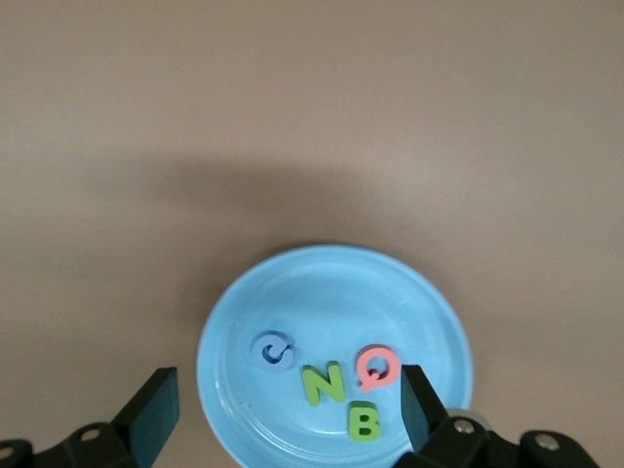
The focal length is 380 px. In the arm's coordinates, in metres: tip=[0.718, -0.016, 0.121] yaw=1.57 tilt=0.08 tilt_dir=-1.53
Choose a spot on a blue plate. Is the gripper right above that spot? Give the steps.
Blue plate: at (334, 299)
Spot straight below the gripper: (310, 299)
Gap right in the picture ~ 0.017 m
Gap up in the picture ~ 0.000 m
Picture right, in the arm's axes = (cos(yaw), sin(yaw)) = (cos(1.57), sin(1.57)) = (0.001, 1.000)
Picture up, in the arm's axes = (-sin(yaw), cos(yaw)) = (-1.000, 0.001)
Move = gap right * picture right + gap up * picture up = 0.017 * (0.001, 1.000) + 0.000 * (-1.000, 0.001) = (0.000, 0.017) m
Target = tip + move = (0.718, -0.016) + (0.000, 0.017) = (0.718, 0.001) m
Distance to move = sqrt(0.000**2 + 0.017**2) = 0.017 m
Lined up (within 0.02 m)? 0.017 < 0.02, so yes
